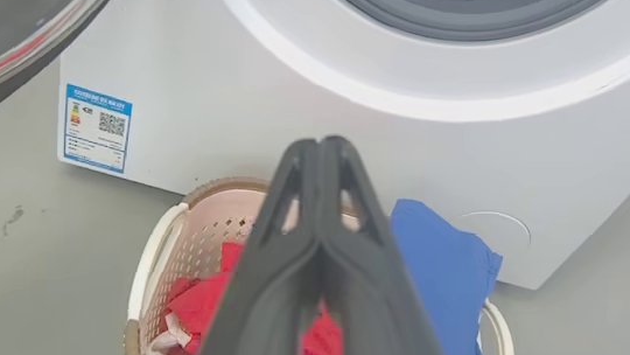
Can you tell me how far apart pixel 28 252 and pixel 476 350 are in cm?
45.1

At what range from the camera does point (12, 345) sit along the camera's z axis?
1.788 feet

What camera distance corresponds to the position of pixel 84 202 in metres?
0.670

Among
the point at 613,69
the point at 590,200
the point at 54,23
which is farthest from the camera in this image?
the point at 590,200

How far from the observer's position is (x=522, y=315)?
74.0 cm

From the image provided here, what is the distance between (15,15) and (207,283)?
0.984 ft

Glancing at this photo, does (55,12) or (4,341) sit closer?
(55,12)

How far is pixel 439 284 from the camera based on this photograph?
50.4 cm

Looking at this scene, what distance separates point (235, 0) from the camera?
505 mm

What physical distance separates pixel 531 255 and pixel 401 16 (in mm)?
352

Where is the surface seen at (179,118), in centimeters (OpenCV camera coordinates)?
(-14.1, -6.1, 59.7)

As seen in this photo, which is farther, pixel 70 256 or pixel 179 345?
pixel 70 256

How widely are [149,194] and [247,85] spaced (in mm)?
221

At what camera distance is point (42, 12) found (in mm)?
314

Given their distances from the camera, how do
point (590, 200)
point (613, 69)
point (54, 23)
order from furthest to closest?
point (590, 200) > point (613, 69) > point (54, 23)

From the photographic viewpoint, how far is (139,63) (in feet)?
1.825

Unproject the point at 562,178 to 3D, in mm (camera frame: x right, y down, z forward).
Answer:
(263, 1, 598)

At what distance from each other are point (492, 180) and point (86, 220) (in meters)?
0.448

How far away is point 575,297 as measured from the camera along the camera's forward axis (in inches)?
31.19

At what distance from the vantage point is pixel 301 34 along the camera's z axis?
53.1 centimetres

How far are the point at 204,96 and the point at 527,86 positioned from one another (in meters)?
0.319

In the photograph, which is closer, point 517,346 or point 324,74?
point 324,74

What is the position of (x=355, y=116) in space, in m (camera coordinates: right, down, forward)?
(0.040, -0.061, 0.568)
